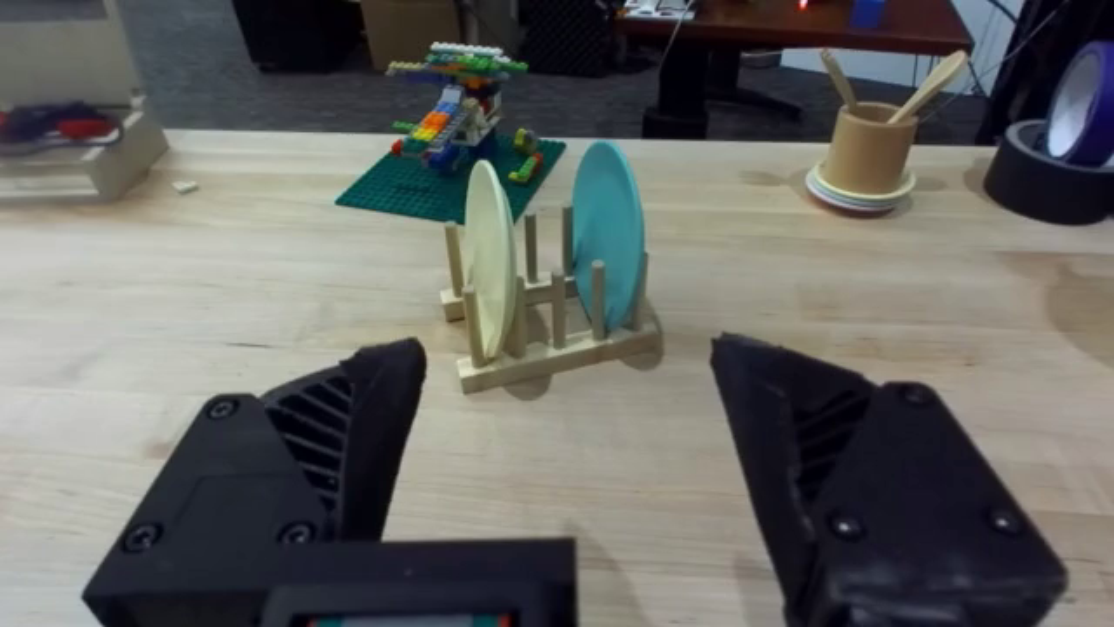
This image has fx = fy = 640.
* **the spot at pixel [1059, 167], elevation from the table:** 1.8 inches
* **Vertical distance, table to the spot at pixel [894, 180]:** 1.2 inches
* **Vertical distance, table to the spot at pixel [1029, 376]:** 0.0 inches
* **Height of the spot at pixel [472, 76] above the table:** 3.5 inches
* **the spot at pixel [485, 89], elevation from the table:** 2.8 inches
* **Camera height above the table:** 11.2 inches
